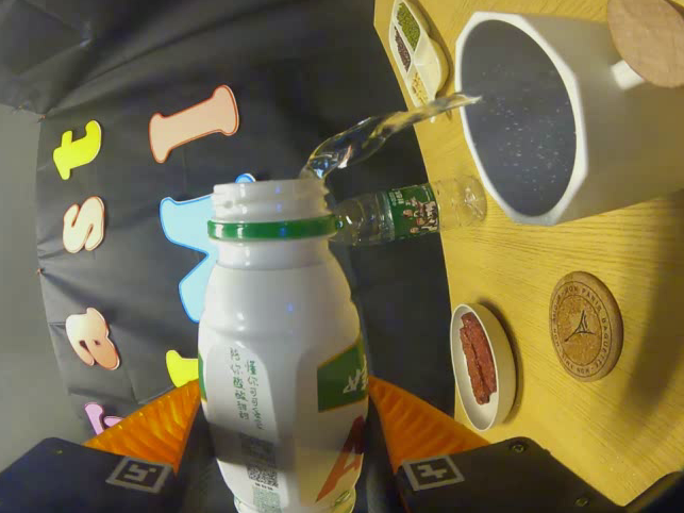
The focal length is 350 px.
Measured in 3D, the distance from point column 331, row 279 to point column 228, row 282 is 3 cm.
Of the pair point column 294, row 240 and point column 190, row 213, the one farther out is point column 190, row 213.
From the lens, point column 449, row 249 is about 58 cm away.
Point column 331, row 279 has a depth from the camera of 10 cm.
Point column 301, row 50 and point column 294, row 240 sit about 86 cm from each other.
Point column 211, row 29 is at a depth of 66 cm.
